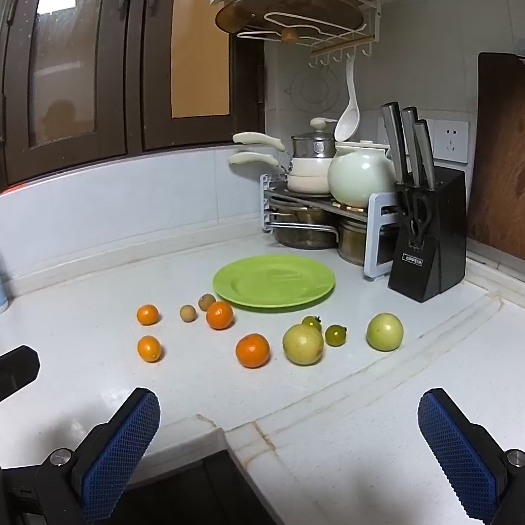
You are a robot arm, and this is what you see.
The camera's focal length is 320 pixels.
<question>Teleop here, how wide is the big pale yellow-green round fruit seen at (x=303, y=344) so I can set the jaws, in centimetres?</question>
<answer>4.9 centimetres</answer>
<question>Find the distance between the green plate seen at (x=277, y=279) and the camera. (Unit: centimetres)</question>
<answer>59.8 centimetres</answer>
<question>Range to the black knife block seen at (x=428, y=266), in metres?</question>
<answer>0.494 metres</answer>
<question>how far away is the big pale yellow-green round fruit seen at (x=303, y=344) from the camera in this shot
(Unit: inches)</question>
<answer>14.4 inches</answer>
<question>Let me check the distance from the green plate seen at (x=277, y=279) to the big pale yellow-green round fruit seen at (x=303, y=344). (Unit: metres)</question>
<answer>0.251 metres</answer>
